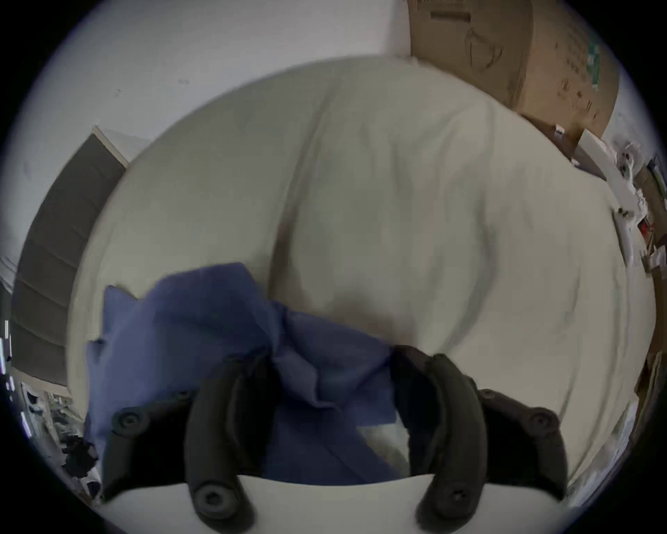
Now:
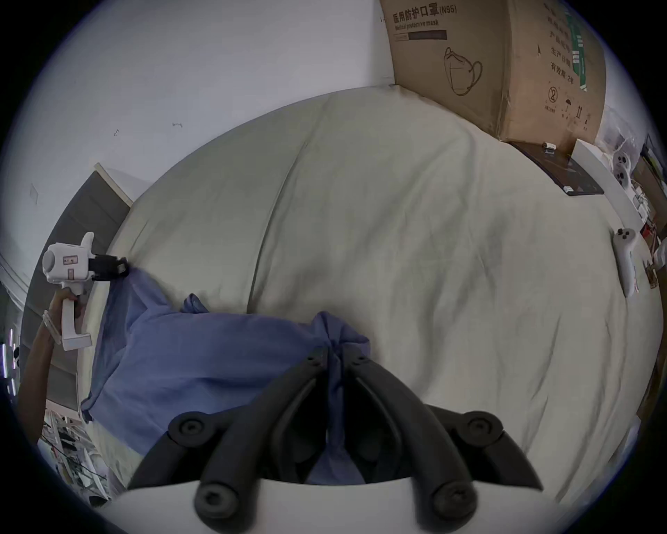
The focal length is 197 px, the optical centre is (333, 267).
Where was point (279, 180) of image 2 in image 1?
[311, 116]
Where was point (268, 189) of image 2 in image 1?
[299, 122]
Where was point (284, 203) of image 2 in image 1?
[321, 131]
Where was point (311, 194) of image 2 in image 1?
[350, 125]
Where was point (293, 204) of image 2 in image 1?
[331, 131]
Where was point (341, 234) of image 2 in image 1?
[389, 155]
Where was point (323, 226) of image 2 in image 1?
[368, 148]
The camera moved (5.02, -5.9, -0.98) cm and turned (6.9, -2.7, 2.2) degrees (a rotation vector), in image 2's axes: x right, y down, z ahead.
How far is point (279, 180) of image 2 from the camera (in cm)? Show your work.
Match in image 1: (311, 116)
Lens distortion: too large to triangulate
Depth by eye ≈ 26.2 cm
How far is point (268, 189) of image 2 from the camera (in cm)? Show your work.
Match in image 1: (299, 122)
Lens distortion: too large to triangulate
Depth by eye ≈ 25.7 cm
